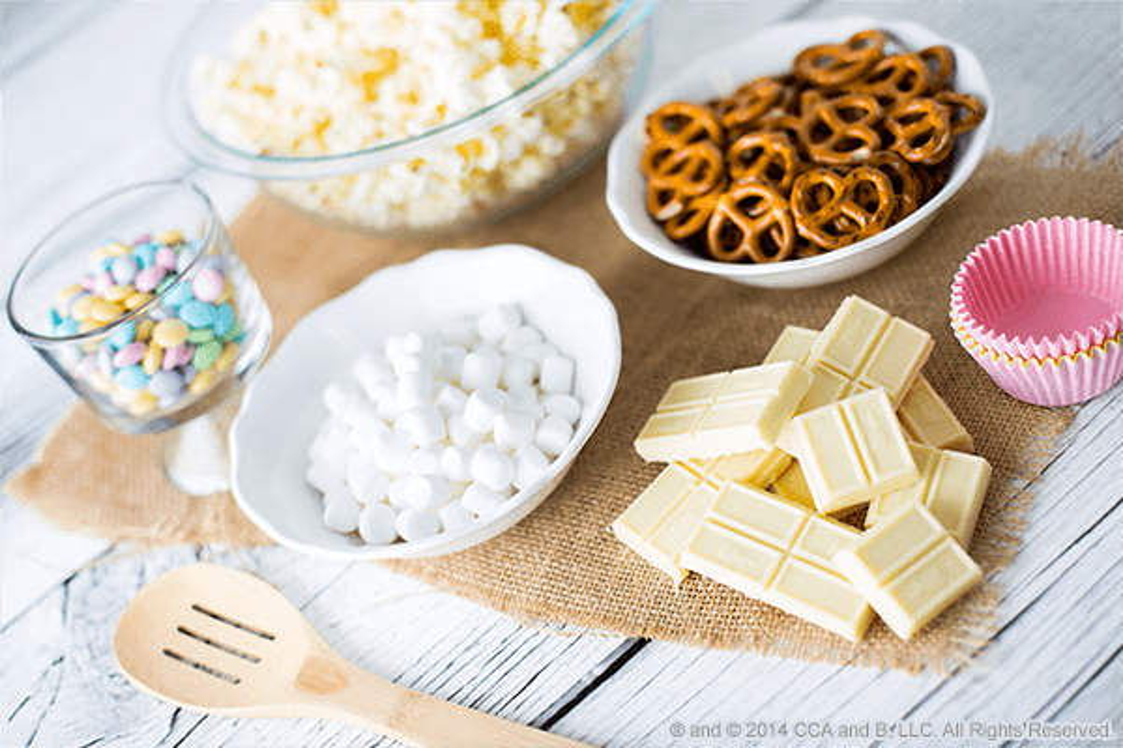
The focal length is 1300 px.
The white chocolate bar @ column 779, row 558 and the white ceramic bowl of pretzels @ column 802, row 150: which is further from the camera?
white ceramic bowl of pretzels
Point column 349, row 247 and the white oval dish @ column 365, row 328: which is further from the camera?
point column 349, row 247
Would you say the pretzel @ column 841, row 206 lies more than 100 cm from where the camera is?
No.
